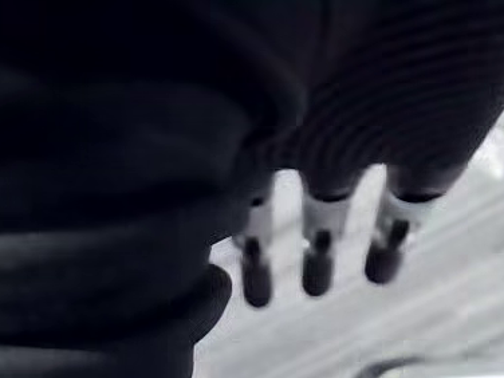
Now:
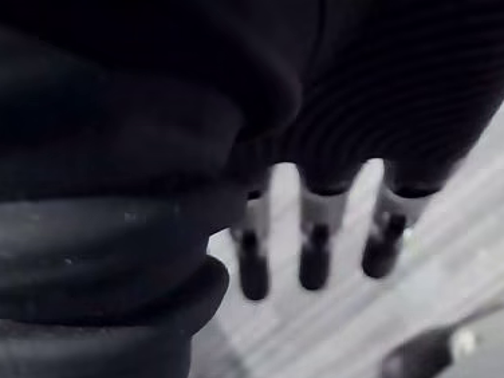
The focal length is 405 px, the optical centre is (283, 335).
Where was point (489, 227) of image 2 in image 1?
[406, 349]
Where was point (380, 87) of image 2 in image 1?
on the gripper
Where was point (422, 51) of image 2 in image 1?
on the gripper
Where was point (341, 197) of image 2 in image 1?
on the gripper
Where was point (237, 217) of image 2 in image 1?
on the gripper
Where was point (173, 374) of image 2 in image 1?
on the gripper
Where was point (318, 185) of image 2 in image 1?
on the gripper
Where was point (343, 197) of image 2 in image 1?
on the gripper
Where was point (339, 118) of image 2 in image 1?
on the gripper
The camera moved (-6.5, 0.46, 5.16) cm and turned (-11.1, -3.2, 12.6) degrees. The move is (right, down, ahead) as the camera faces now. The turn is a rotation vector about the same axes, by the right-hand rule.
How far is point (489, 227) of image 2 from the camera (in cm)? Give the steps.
Same point in image 1: (406, 349)
Lens distortion: small
Corrected for the turn = (406, 349) rotated by (11.1, 3.2, -12.6) degrees = (425, 239)
Shift in x = 425 − 489 = -64 px
Pixels from centre = 425 − 283 = 142 px
Depth = (focal length × move right − pixels from centre × move ahead) / shift = (405 × (-6.5) − 142 × 5.16) / (-64) = (-2632.5 − 732.72) / (-64) = -3365.22 / (-64) = 52.6 cm
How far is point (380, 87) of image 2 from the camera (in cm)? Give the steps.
Same point in image 1: it moves with the camera, so can't triangulate
Depth ≈ 7.4 cm
